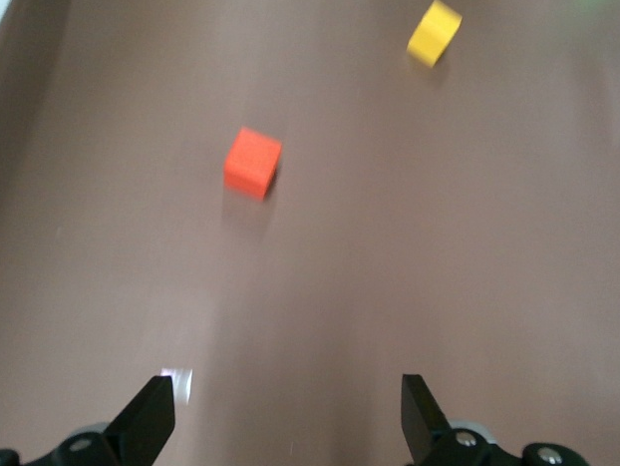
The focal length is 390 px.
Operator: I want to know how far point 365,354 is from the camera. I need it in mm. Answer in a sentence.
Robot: The distance from the camera to point 365,354 is 431 mm.
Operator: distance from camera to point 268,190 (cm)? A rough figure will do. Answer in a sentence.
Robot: Point 268,190 sits 47 cm from the camera.
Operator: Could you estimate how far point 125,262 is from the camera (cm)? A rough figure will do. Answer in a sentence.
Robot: From where the picture was taken, point 125,262 is about 41 cm away.
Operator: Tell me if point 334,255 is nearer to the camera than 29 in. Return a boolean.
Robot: true
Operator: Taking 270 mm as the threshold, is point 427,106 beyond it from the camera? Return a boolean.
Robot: true
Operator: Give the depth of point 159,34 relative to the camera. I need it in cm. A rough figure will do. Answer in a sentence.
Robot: Along the camera's viewing axis, point 159,34 is 50 cm out.
